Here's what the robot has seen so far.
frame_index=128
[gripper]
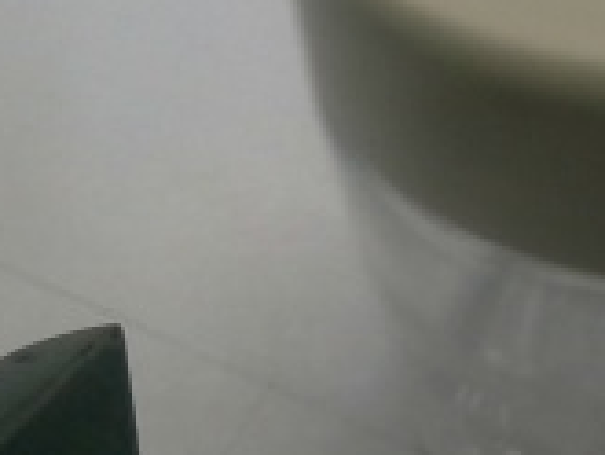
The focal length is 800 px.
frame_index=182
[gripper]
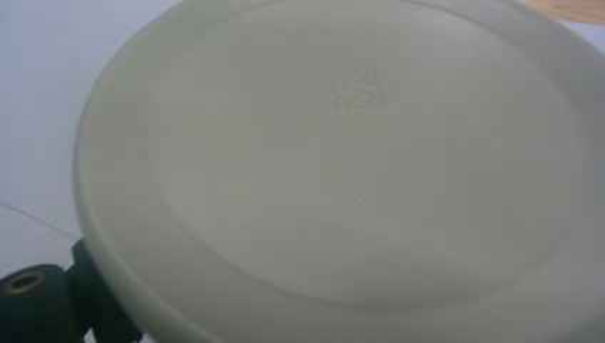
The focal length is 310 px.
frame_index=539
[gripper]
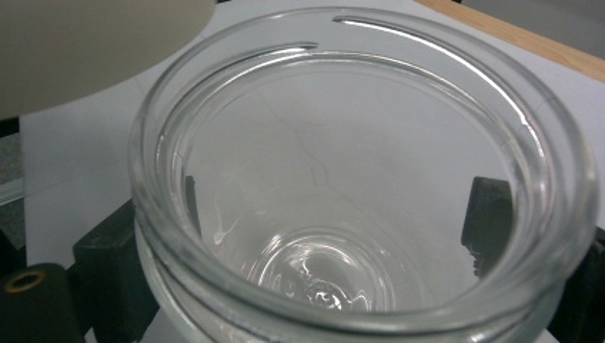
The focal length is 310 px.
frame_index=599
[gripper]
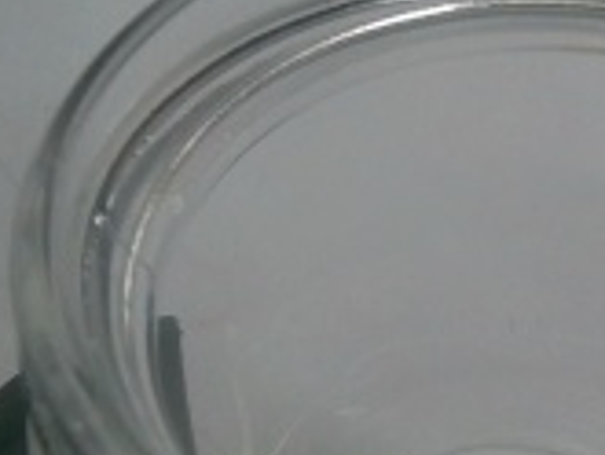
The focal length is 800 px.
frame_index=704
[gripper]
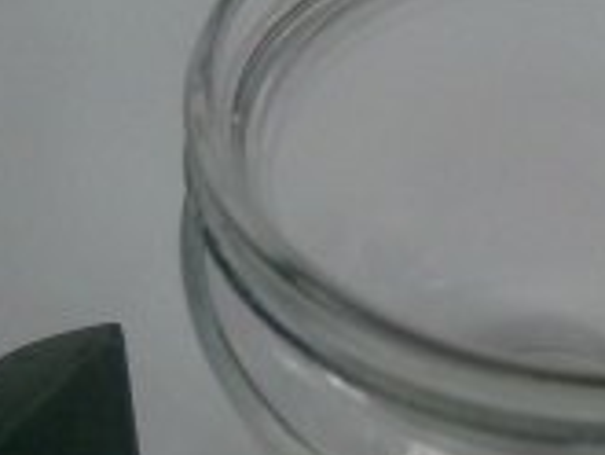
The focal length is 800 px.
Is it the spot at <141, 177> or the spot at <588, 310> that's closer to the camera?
the spot at <588, 310>
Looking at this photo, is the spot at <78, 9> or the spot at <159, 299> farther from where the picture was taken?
the spot at <78, 9>
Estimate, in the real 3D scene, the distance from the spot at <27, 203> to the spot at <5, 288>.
2.7 cm
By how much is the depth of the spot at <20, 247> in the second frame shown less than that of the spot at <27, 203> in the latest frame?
6.3 cm
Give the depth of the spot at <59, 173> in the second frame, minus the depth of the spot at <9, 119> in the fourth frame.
-14.8 cm
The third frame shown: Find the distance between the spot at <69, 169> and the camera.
24.7 cm
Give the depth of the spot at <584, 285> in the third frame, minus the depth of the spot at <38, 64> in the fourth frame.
-29.9 cm
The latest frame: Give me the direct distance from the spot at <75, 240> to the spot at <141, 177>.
2.4 cm
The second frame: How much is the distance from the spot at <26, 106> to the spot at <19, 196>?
8.5 cm
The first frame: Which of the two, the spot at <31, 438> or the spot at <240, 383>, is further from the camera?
the spot at <240, 383>
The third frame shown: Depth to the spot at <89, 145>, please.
26.5 cm
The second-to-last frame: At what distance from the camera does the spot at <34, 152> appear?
32.1 cm
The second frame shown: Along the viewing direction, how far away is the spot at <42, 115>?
22.1 cm
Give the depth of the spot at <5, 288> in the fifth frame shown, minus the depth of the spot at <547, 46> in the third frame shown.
-18.0 cm
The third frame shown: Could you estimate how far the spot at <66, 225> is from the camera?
21.2 cm
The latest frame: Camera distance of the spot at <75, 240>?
21.4 cm
